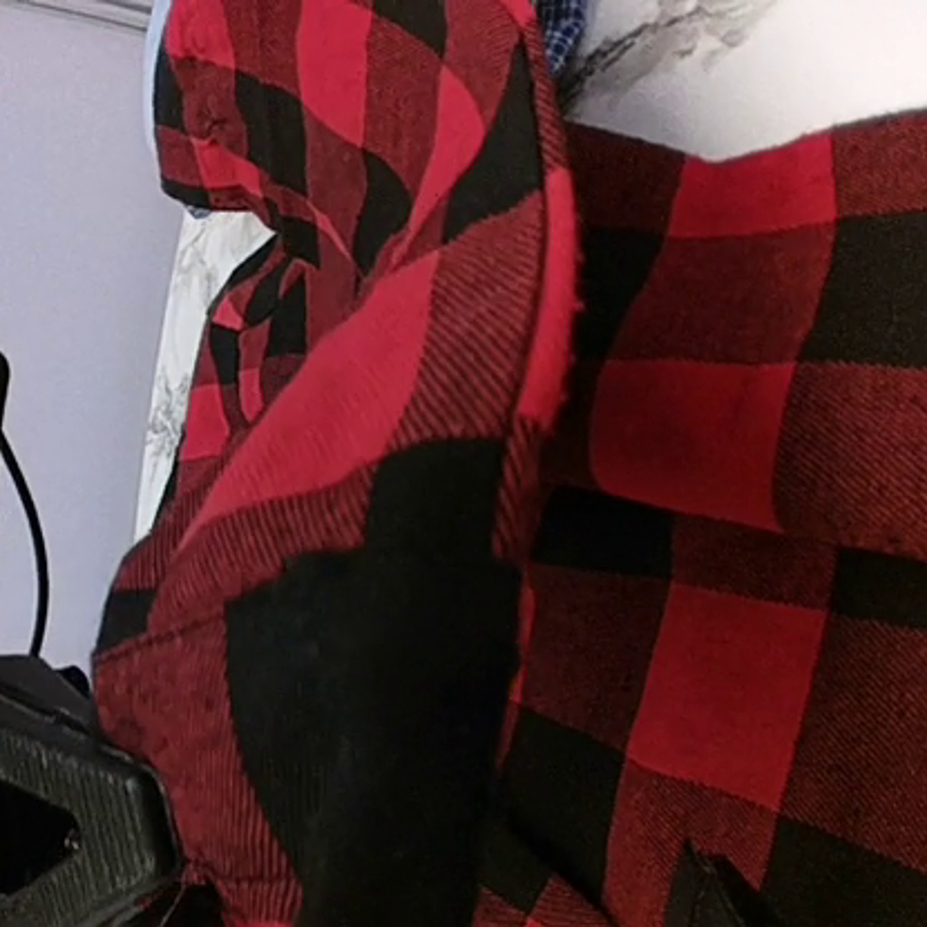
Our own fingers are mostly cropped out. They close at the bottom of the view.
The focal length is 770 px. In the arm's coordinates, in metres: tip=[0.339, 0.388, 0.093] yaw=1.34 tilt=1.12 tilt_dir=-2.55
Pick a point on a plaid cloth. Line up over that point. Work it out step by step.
Plaid cloth: at (818, 575)
Where the gripper would land: (745, 834)
Offset right in the image: about 0.018 m
Offset up in the image: about 0.049 m
Image right, in the arm's axes = (cos(yaw), sin(yaw)) = (cos(1.34), sin(1.34)) = (0.229, 0.973)
Image up, in the arm's axes = (-sin(yaw), cos(yaw)) = (-0.973, 0.229)
Move = offset right * image right + offset up * image up = 0.018 * (0.229, 0.973) + 0.049 * (-0.973, 0.229) = (-0.044, 0.029) m
New position = tip + move = (0.339, 0.388) + (-0.044, 0.029) = (0.295, 0.417) m
Distance to move = sqrt((-0.044)^2 + 0.029^2) = 0.053 m
Lined up before moving (within 0.02 m)? 0.053 >= 0.02, so no
